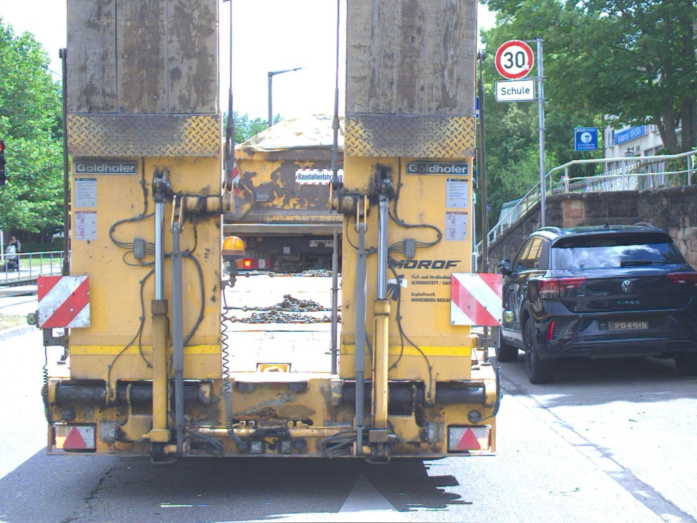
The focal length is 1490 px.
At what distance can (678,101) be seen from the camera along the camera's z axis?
2501 centimetres

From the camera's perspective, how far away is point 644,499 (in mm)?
8630

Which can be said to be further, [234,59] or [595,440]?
[595,440]

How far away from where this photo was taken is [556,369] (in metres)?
14.8

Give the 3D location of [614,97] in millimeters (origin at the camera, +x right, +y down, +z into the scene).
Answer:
(4532, -2782, 25477)

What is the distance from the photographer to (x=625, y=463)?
1005 centimetres

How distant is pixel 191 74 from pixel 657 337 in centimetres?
758

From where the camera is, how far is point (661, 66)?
79.6ft

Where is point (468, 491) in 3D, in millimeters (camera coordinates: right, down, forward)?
(704, 1335, 8734)

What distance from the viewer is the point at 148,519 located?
26.4 ft

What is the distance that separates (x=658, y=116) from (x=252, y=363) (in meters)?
17.8

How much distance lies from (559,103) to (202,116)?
19035 millimetres

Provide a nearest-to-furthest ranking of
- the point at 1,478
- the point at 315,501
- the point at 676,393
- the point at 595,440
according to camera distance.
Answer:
the point at 315,501
the point at 1,478
the point at 595,440
the point at 676,393

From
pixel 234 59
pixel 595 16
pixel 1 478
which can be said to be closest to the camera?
pixel 234 59

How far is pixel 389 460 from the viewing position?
26.5 feet

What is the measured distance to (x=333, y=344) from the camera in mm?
9367

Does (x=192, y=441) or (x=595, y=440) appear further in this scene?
(x=595, y=440)

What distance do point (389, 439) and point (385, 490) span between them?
1.01 m

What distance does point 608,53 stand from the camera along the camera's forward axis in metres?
24.5

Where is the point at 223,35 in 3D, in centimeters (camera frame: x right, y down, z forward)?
(-68, -121, 805)

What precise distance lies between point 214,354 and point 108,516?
1.05 metres

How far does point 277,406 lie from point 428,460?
91cm

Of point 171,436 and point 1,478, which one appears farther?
point 1,478
